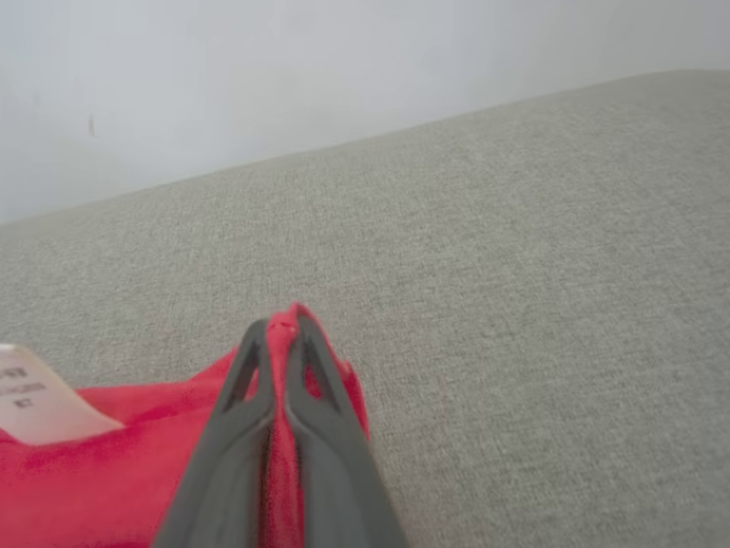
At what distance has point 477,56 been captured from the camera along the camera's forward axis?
454mm

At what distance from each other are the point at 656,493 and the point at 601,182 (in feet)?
0.490

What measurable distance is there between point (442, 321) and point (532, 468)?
59mm

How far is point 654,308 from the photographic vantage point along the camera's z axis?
0.179m

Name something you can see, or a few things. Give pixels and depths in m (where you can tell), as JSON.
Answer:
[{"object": "grey cushion", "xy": [627, 321], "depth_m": 0.176}, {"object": "white label", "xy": [21, 392]}]

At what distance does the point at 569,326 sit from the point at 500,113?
0.640 feet

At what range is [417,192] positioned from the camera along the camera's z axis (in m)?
0.256

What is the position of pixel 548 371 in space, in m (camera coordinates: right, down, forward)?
(0.056, 0.030, 0.163)

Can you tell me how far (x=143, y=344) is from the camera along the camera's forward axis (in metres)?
0.191

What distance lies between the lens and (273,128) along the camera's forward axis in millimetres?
463

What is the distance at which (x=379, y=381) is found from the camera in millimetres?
166

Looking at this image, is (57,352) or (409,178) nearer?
(57,352)

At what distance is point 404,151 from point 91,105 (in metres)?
0.293

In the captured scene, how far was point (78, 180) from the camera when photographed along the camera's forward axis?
1.513 feet

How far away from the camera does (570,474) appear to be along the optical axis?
0.137m

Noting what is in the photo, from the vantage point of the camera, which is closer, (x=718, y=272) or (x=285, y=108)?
(x=718, y=272)

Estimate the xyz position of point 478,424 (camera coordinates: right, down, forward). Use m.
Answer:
(0.033, 0.043, 0.151)

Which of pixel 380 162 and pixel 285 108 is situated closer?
pixel 380 162
